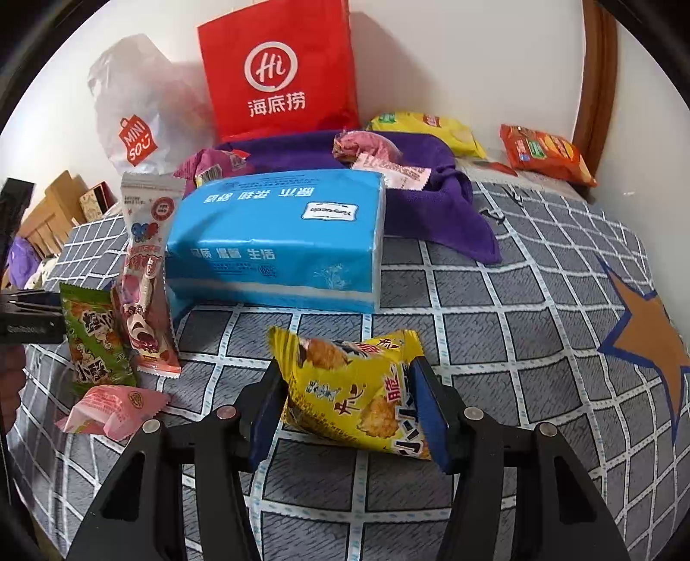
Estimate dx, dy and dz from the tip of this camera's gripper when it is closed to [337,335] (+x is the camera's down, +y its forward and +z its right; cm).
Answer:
(-1.3, 1.9, -0.8)

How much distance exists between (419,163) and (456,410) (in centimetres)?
28.8

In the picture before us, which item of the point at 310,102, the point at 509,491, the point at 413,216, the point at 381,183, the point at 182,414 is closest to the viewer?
the point at 509,491

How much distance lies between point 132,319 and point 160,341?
22mm

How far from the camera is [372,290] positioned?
5.36 inches

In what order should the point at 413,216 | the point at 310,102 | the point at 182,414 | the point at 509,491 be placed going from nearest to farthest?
1. the point at 509,491
2. the point at 182,414
3. the point at 413,216
4. the point at 310,102

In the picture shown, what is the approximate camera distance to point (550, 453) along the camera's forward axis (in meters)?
0.048

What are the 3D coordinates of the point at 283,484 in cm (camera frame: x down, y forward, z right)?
(8.1, 8.9, -2.9)

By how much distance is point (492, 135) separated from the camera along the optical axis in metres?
0.388

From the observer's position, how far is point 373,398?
9.6cm

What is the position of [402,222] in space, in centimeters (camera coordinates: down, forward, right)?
(-5.5, 19.7, 4.0)

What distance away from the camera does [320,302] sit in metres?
0.151

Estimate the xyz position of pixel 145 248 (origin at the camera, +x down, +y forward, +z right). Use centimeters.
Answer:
(-2.4, 10.9, -10.9)

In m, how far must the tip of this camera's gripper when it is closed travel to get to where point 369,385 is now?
0.033

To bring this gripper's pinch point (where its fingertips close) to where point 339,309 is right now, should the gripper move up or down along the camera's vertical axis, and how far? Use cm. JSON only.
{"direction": "up", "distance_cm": 2.7}

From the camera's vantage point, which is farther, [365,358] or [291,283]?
[291,283]

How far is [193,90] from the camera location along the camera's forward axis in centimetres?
30.9

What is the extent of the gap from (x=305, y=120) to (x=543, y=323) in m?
0.383

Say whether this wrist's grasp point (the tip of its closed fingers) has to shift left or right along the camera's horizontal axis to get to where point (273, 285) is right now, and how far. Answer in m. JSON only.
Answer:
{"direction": "left", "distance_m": 0.044}

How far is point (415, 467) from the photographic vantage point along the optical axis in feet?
0.313

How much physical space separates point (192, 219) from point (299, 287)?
0.085 metres

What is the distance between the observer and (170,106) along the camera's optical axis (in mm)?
277

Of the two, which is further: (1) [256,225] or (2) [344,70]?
(2) [344,70]

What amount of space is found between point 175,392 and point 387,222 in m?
0.190

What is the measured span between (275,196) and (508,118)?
0.484m

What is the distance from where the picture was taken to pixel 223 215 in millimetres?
138

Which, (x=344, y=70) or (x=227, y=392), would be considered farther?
(x=344, y=70)
